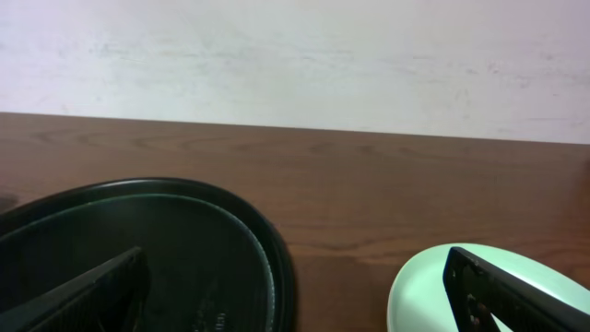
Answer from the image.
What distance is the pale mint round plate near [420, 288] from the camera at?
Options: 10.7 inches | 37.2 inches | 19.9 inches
10.7 inches
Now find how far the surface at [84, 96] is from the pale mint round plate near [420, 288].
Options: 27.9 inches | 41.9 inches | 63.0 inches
27.9 inches
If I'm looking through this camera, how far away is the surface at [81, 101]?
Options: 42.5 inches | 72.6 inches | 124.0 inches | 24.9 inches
24.9 inches
